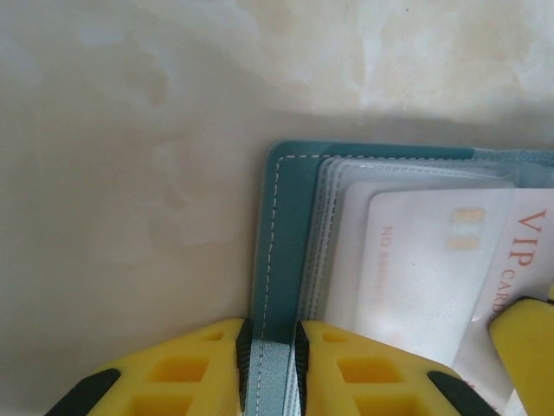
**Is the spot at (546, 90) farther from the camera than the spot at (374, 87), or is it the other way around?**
The spot at (546, 90)

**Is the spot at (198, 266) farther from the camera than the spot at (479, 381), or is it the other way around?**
The spot at (479, 381)

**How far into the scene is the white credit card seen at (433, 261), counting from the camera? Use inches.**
3.9 in

